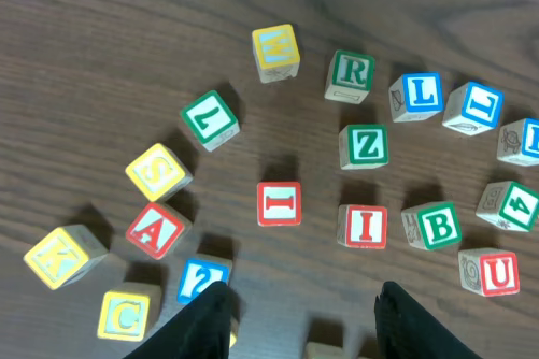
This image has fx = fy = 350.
Can you tell me the distance from the gripper's fingers to the block near (69, 252)? [mm] Roughly is fine. Leave out the unit.
201
Along the gripper's pointing direction, would the red-bordered cube near (280, 212) lie beyond a 250 millimetres advance? Reply YES or NO.
NO
To get my fingers lined up with the red-bordered cube near (280, 212), which way and how far do I move sideways? [mm] Roughly is fine.
14 to the left
